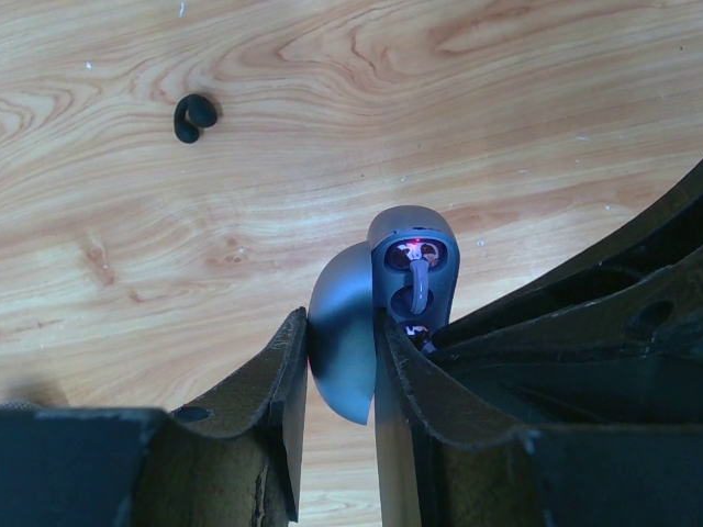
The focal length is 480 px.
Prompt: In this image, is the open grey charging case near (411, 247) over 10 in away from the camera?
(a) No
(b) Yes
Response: (a)

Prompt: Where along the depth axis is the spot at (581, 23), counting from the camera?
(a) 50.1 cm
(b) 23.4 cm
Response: (b)

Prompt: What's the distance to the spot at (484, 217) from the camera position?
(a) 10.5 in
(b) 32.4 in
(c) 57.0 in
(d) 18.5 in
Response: (a)

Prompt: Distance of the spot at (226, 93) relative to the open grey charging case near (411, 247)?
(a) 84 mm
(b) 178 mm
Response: (b)

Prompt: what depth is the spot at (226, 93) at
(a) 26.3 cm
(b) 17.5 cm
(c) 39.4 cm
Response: (a)

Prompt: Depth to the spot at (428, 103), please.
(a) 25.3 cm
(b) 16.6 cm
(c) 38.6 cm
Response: (a)

